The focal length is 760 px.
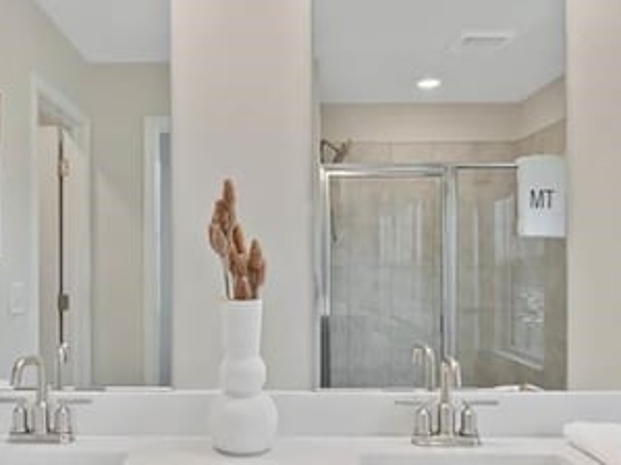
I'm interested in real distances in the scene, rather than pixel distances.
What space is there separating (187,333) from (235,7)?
2.55ft

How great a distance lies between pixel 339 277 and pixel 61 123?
0.77 m

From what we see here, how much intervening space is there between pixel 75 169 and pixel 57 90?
19 cm

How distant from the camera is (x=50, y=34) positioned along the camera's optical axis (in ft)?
6.01

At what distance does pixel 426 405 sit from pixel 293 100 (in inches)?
30.5

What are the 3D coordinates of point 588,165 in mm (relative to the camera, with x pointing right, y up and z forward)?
(642, 152, 1848)

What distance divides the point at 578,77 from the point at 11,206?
138 centimetres

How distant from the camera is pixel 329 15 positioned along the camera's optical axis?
1837 mm

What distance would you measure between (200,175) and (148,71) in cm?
28

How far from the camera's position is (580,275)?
72.1 inches

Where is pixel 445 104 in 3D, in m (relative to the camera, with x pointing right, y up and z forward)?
(0.31, 0.30, 1.84)

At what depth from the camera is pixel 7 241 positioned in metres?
1.80

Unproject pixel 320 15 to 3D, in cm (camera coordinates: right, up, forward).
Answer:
(2, 51, 184)

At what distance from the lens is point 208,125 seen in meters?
1.82

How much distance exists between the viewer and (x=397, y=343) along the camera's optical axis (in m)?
1.80

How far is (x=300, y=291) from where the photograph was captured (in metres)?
1.80

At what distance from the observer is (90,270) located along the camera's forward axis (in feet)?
5.87

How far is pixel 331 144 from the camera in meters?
1.83
